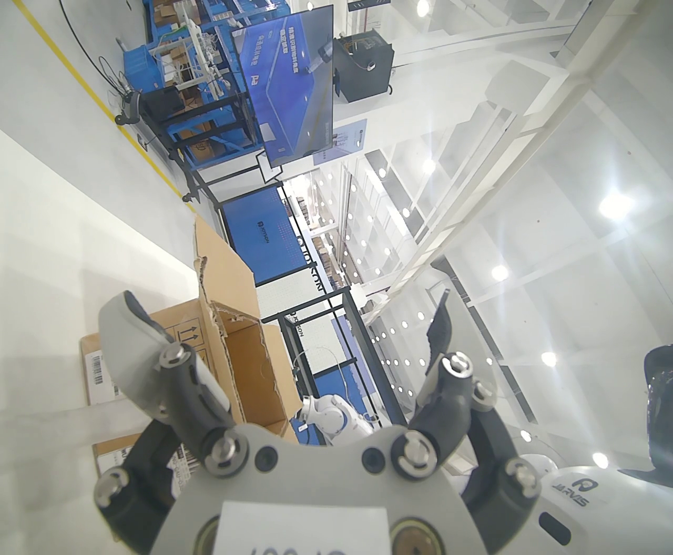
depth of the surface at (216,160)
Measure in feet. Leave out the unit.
10
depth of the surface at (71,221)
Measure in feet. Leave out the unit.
1
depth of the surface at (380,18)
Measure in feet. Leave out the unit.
11
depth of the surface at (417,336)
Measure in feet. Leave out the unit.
20
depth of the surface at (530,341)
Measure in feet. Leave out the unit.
15
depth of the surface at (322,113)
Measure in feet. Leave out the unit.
9
